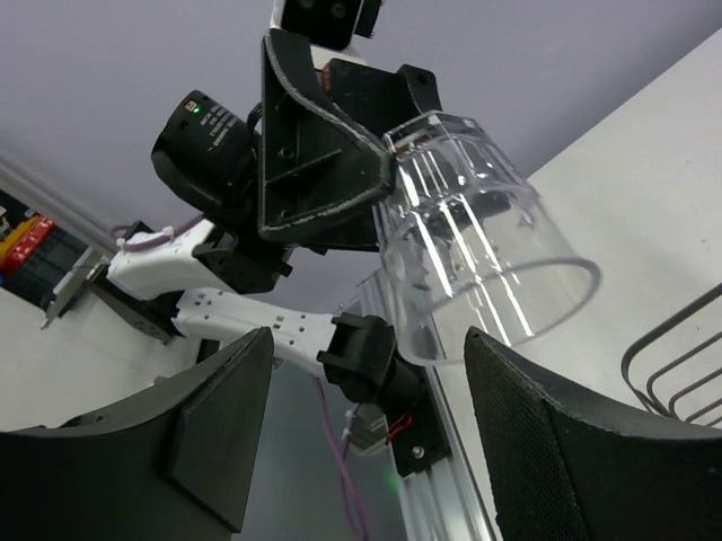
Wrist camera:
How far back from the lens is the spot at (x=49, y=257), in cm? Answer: 299.1 centimeters
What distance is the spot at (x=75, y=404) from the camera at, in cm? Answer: 244.8 centimeters
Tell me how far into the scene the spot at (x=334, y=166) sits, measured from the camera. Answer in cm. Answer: 16.8 centimeters
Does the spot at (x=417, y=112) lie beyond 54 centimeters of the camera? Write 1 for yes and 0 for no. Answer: 0
